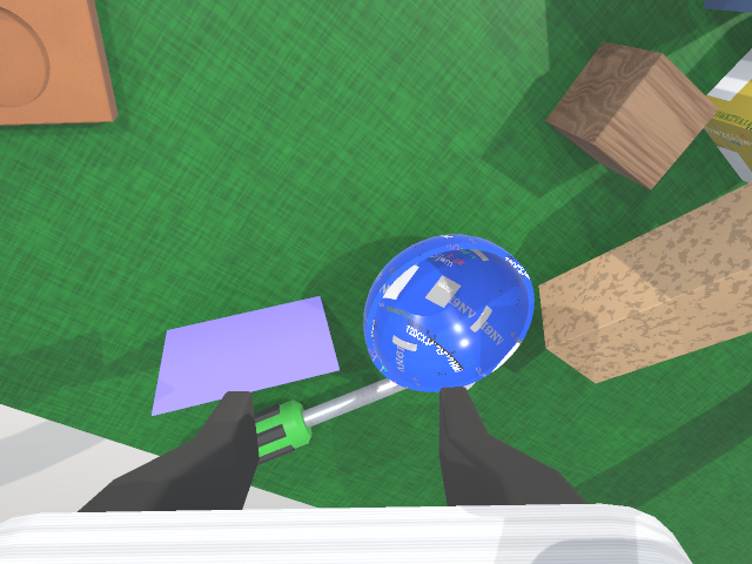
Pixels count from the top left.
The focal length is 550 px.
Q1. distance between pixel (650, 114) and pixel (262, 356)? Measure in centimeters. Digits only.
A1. 19

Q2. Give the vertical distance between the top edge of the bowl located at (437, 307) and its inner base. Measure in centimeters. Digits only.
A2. 3

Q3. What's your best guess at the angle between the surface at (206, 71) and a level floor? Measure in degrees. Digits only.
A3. 0

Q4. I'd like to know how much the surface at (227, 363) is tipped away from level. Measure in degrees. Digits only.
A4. 90

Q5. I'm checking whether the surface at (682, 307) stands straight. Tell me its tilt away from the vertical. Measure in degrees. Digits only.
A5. 62

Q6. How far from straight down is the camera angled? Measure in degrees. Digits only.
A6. 32

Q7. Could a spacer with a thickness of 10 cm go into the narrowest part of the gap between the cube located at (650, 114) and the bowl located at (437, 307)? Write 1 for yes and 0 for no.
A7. 0

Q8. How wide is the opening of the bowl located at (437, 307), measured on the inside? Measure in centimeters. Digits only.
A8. 8

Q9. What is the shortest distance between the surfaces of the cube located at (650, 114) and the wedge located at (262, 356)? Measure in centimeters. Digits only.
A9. 14

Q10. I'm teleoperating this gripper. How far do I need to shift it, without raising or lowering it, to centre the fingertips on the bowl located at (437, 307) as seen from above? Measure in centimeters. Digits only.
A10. 8

